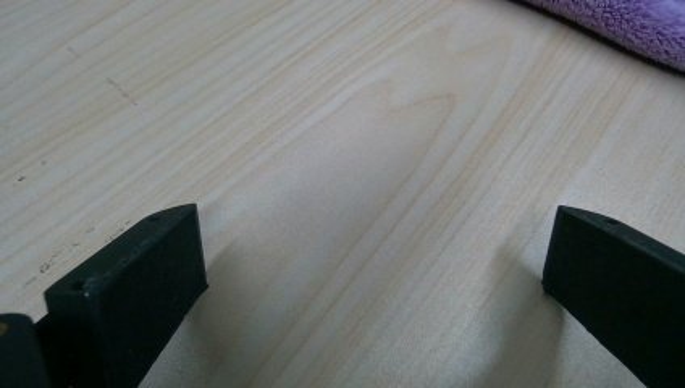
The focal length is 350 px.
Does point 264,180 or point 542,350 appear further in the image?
point 264,180

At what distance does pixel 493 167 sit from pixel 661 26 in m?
0.084

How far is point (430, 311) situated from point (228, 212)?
2.55 inches

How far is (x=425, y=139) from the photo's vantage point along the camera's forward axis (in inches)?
4.65

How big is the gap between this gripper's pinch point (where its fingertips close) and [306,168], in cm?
2.6

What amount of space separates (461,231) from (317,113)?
0.204ft

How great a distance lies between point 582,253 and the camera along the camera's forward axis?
7.5 cm

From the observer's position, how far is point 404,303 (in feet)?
0.309

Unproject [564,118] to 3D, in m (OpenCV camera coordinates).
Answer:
(0.079, -0.026, 0.122)

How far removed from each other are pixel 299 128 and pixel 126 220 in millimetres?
61

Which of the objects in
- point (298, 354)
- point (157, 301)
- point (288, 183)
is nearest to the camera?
point (157, 301)

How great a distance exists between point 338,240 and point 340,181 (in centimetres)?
1.9

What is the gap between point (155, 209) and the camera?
0.106 metres

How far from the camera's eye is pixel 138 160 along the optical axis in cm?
11.5

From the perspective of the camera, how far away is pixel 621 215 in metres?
0.105

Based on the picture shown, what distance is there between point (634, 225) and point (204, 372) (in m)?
0.128

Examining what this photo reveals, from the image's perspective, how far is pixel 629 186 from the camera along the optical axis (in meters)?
0.110

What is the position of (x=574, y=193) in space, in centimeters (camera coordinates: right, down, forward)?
(7.3, 0.0, 10.9)

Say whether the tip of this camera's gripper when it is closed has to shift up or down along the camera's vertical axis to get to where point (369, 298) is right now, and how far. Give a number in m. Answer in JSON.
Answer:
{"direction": "down", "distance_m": 0.022}

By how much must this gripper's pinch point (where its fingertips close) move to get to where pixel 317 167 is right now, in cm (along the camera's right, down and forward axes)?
(-1.8, -1.5, 0.1)

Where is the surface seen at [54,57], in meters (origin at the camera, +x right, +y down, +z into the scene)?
(-0.113, -0.053, 0.136)

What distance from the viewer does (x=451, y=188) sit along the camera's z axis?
110mm

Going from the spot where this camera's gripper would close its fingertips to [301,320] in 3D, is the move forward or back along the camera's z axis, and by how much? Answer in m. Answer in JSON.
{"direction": "back", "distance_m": 0.020}

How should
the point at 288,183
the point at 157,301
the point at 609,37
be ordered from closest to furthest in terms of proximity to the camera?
1. the point at 157,301
2. the point at 288,183
3. the point at 609,37

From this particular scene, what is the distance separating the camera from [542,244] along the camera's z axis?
0.101 m

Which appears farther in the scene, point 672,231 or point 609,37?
point 609,37
